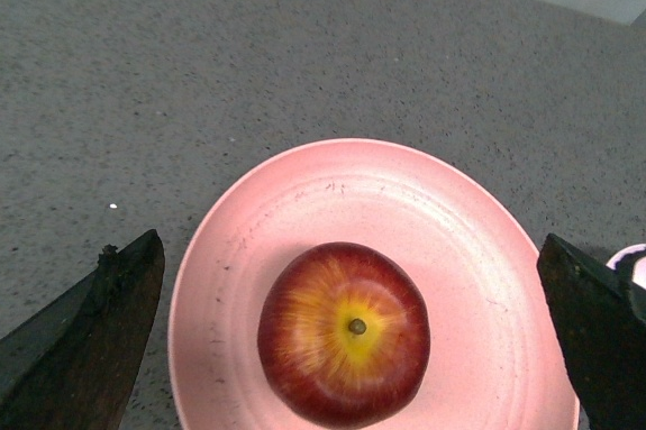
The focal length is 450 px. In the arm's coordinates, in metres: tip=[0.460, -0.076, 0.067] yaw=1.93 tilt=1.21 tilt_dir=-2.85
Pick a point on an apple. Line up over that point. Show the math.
Apple: at (344, 331)
Spot straight below the gripper: (278, 374)
Offset right in the picture ≈ 0.025 m
Offset up in the picture ≈ 0.015 m
Picture right, in the arm's axes = (cos(yaw), sin(yaw)) = (cos(1.93), sin(1.93)) = (-0.352, 0.936)
Picture up, in the arm's axes = (-sin(yaw), cos(yaw)) = (-0.936, -0.352)
Move = offset right × picture right + offset up × picture up = 0.025 × (-0.352, 0.936) + 0.015 × (-0.936, -0.352) = (-0.023, 0.018) m
Goal = tip + move = (0.460, -0.076) + (-0.023, 0.018) = (0.437, -0.058) m
Length of the move = √((-0.023)² + 0.018²) = 0.029 m
Lined up to begin with (within 0.02 m)? 0.029 ≥ 0.02, so no
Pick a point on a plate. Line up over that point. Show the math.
Plate: at (387, 197)
Spot straight below the gripper: (278, 374)
Offset right in the picture ≈ 0.072 m
Offset up in the picture ≈ 0.123 m
Picture right, in the arm's axes = (cos(yaw), sin(yaw)) = (cos(1.93), sin(1.93)) = (-0.352, 0.936)
Picture up, in the arm's axes = (-sin(yaw), cos(yaw)) = (-0.936, -0.352)
Move = offset right × picture right + offset up × picture up = 0.072 × (-0.352, 0.936) + 0.123 × (-0.936, -0.352) = (-0.140, 0.024) m
Goal = tip + move = (0.460, -0.076) + (-0.140, 0.024) = (0.320, -0.052) m
Length of the move = √((-0.140)² + 0.024²) = 0.142 m
Lined up to begin with (within 0.02 m)? 0.142 ≥ 0.02, so no
